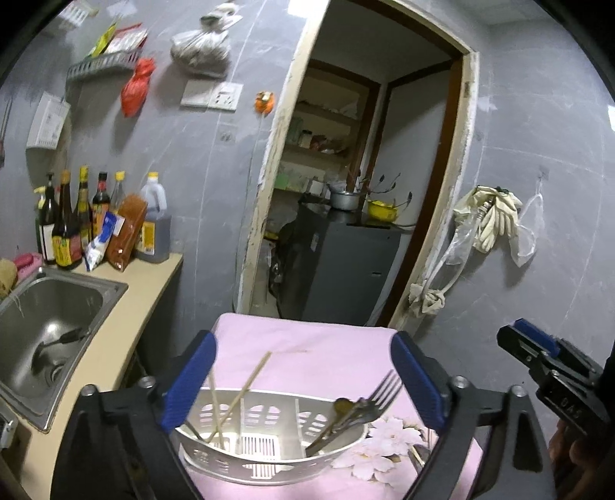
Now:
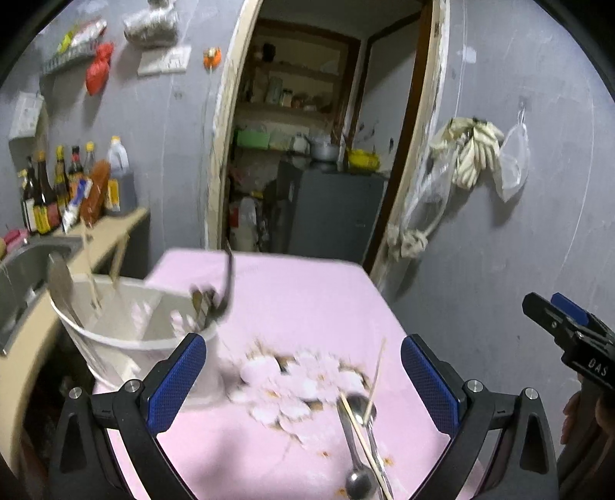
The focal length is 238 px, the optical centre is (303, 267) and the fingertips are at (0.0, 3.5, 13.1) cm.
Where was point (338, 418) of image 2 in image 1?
[412, 464]
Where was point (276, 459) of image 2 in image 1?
out of view
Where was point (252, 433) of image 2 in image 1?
[357, 488]
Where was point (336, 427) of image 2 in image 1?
[412, 471]
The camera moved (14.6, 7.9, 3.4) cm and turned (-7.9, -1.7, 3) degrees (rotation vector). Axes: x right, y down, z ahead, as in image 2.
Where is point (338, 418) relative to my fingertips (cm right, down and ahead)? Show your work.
Same point in image 1: (412, 464)
Lens distortion: too large to triangulate
Depth by eye ≈ 23.7 cm
Right of the camera ≈ 4.1 cm
Down from the camera ≈ 17.7 cm
Offset = (right, down, depth) - fingertips = (4.1, 17.7, 23.7) - (0.0, 3.5, 13.1) = (4.1, 14.2, 10.6) cm
If I closed now, would that point be between the fingertips? no
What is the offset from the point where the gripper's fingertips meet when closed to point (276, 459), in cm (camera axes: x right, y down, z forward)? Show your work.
Same point in image 1: out of view, so can't triangulate
Depth by eye ≈ 18.3 cm
Right of the camera ≈ -2.7 cm
Down from the camera ≈ 19.5 cm
Offset = (right, down, depth) - fingertips = (-2.7, 19.5, 18.3) - (0.0, 3.5, 13.1) = (-2.7, 16.0, 5.2) cm
If I closed now, would that point be between the fingertips? no
